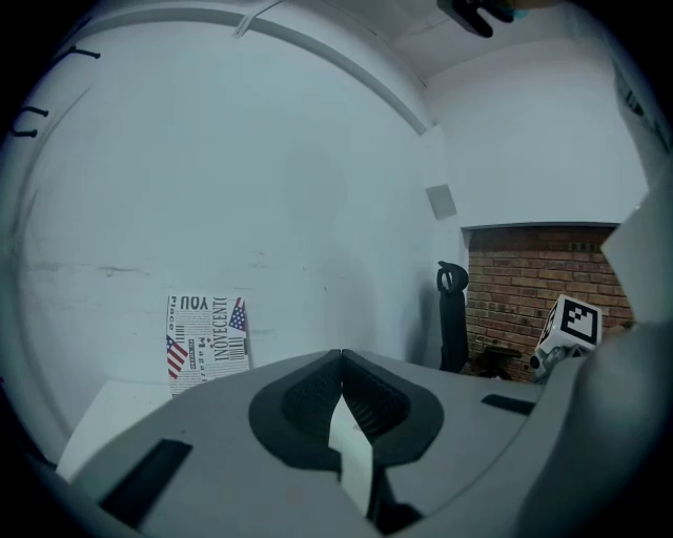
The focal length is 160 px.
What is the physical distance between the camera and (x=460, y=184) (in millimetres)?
907

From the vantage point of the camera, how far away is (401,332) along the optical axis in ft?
2.473

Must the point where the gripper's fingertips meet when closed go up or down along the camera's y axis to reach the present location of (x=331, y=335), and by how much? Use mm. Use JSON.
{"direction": "down", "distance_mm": 166}

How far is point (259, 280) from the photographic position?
1.253 ft

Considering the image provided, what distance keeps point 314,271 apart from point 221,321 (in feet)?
0.921

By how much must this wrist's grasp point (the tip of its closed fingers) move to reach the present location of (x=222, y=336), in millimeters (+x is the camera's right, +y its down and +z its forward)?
(-253, 86, 166)

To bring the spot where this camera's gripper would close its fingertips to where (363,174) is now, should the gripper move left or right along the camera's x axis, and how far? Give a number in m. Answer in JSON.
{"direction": "right", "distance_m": 0.091}

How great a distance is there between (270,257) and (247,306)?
0.138m

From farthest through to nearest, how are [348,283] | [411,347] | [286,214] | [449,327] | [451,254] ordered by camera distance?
[451,254] → [411,347] → [449,327] → [348,283] → [286,214]

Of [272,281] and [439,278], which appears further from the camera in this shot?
[439,278]

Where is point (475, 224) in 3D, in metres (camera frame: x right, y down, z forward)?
(0.935, -0.318, 0.874)

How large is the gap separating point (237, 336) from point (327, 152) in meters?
0.628

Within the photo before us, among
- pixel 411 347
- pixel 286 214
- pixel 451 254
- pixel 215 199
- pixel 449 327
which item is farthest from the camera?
pixel 451 254

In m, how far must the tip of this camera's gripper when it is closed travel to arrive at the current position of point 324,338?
0.423

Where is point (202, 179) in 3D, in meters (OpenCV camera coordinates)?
(-0.337, -0.225, 0.287)

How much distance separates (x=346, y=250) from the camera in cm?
54.7

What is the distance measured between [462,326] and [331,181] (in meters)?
1.048

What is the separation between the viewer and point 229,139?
31.1 centimetres

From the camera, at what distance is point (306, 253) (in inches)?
18.10

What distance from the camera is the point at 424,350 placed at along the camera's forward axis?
93.3 centimetres

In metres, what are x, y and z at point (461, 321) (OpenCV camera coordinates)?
(0.721, 0.301, 0.787)

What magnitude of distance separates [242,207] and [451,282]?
94.7 centimetres

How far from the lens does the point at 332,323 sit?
1.681 feet

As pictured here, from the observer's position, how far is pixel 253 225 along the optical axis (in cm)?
37.2

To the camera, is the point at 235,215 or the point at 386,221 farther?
the point at 386,221

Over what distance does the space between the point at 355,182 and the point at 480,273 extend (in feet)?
3.718
